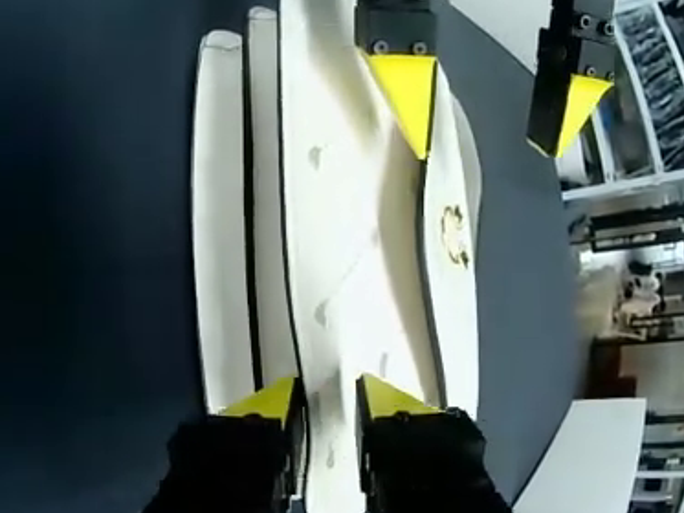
Measure the spot at pixel (507,193) to the bag near (362,237), straight line. I need it in mm. About 306 millimeters
Measure the spot at pixel (576,195) to the spot at pixel (622,233), straight line. I need it in mm. About 392 millimeters
Measure the spot at pixel (578,202) to the spot at pixel (55,446), straight line. I need it in mm. About 2590 millimeters
Measure the spot at pixel (532,435) to the spot at pixel (138,76), straight line. I need it in mm. About 519 millimeters
The spot at pixel (576,195) vs the bag near (362,237): is the first one farther from the camera? Write 1 for yes and 0 for no. 1
